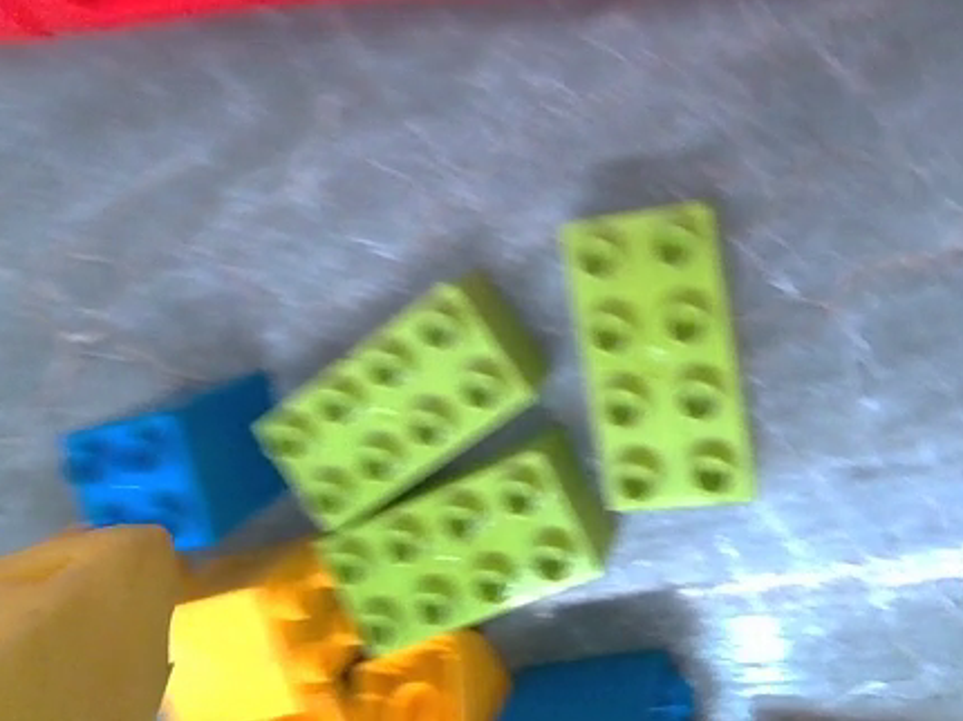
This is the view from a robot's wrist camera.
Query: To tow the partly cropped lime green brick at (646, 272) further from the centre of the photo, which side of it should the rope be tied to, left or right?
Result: right
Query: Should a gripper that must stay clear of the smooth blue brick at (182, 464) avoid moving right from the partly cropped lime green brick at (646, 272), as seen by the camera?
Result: no
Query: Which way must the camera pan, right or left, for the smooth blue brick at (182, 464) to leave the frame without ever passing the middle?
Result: right
